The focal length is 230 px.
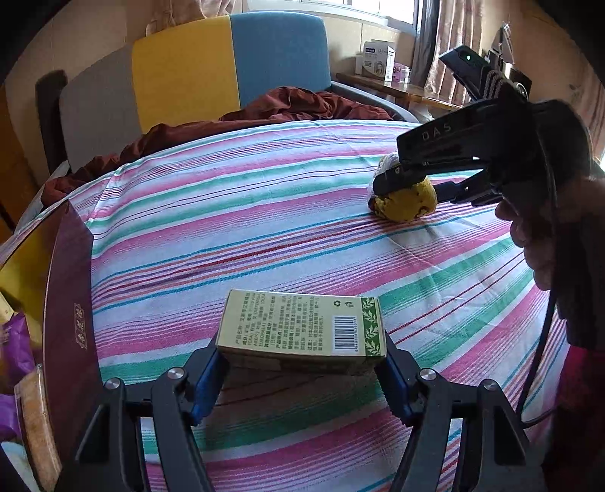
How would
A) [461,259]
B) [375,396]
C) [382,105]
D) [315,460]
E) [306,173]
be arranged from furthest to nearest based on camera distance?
[382,105] → [306,173] → [461,259] → [375,396] → [315,460]

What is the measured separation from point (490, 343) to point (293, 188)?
217 mm

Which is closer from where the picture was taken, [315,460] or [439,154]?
[315,460]

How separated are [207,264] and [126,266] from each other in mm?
77

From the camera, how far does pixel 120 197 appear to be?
0.223m

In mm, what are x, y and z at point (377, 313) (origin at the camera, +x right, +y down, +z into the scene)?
(33, 21, 95)

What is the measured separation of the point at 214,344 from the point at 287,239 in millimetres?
102

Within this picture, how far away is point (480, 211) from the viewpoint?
216mm

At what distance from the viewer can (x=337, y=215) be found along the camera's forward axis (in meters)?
0.195

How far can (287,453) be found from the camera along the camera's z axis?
0.276ft

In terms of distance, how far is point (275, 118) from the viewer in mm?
370

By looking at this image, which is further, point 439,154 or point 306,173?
point 306,173

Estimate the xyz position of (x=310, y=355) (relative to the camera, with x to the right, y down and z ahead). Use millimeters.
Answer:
(4, 34, 83)

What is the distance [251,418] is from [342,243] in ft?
0.439

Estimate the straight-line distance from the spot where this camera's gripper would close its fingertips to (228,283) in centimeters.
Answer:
5.5

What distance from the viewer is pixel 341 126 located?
1.117ft

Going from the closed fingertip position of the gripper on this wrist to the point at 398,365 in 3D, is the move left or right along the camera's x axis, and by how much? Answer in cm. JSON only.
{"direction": "right", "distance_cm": 3.8}

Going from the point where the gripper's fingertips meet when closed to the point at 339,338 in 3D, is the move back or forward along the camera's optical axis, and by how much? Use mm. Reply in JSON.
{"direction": "back", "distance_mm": 43}

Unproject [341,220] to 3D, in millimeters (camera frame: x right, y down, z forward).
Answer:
(34, -37, 191)

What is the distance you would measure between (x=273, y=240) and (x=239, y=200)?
0.208 feet

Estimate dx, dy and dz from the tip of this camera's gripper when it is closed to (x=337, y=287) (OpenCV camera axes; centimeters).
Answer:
(2.4, -2.0, 1.8)

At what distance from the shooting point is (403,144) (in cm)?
12.1

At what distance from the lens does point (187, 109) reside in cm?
61.6

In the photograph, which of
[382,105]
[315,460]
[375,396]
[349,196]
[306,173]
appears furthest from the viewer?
[382,105]

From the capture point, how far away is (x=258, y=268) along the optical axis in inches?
6.16

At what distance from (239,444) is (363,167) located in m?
0.285

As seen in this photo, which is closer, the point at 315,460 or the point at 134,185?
the point at 315,460
